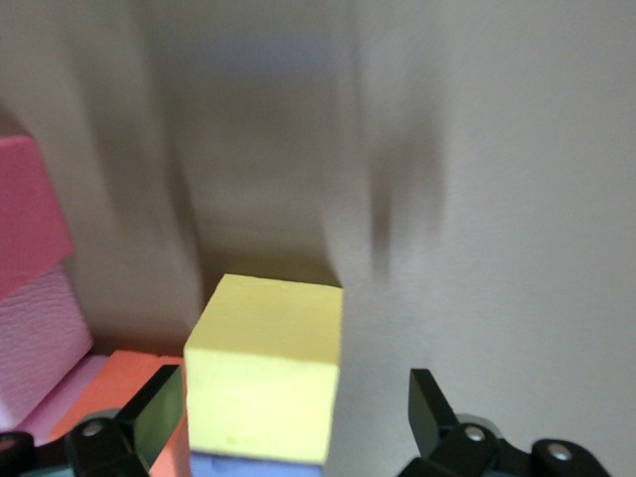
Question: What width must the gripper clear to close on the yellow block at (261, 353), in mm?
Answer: 57 mm

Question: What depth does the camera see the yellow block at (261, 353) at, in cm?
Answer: 14.2 cm

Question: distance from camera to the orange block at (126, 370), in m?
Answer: 0.219 m

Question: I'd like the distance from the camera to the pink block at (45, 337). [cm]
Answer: 19.6 cm

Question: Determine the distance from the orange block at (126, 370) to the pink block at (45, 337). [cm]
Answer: 4.5 cm

